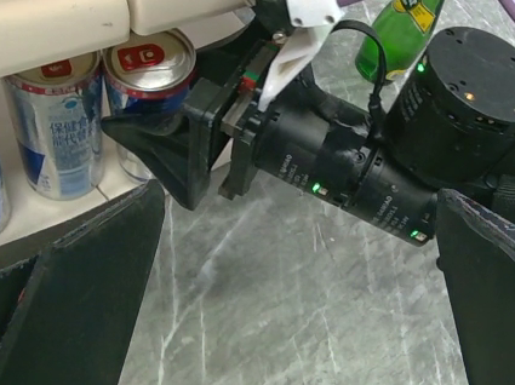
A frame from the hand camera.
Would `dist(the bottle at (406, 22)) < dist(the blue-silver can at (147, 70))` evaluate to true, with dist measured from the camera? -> No
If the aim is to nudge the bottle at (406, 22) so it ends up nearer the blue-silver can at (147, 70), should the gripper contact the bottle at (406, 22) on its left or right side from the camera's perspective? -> Right
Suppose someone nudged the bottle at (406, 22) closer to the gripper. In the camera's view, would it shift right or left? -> Left
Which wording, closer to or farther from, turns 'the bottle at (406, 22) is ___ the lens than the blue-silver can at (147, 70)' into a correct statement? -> Farther from
